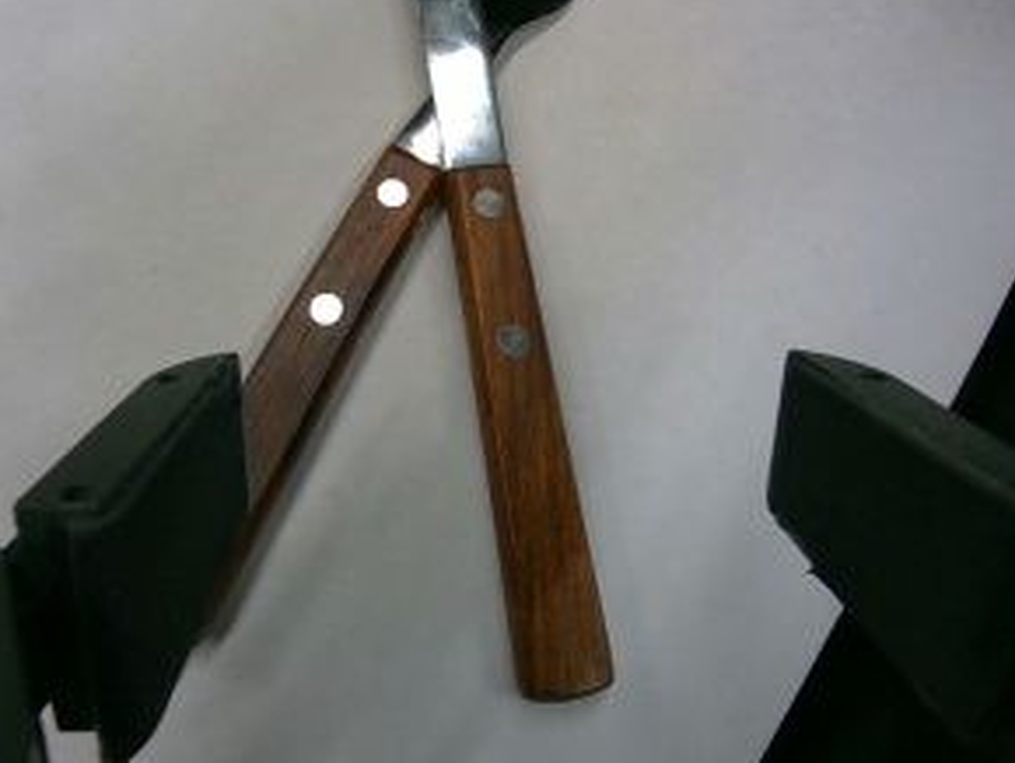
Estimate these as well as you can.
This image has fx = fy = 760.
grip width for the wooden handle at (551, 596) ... 1.4 cm
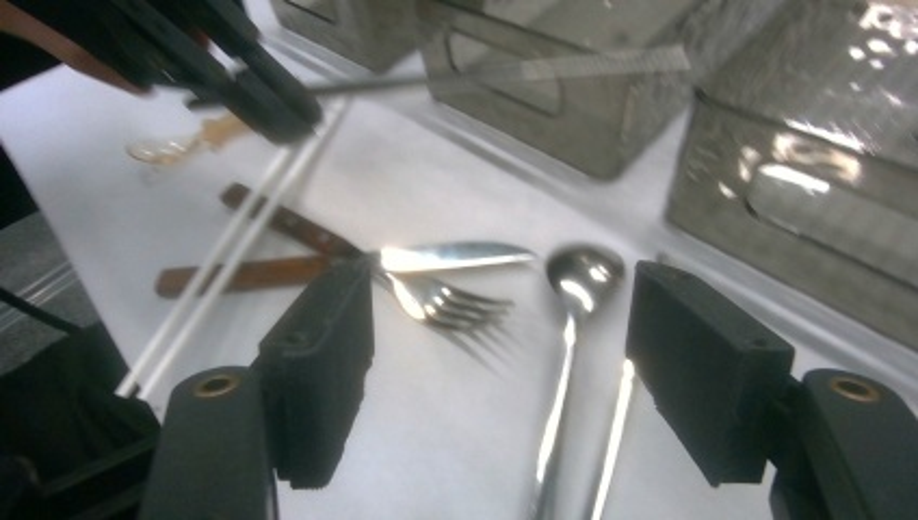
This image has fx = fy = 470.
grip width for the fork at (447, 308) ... 2.2 cm
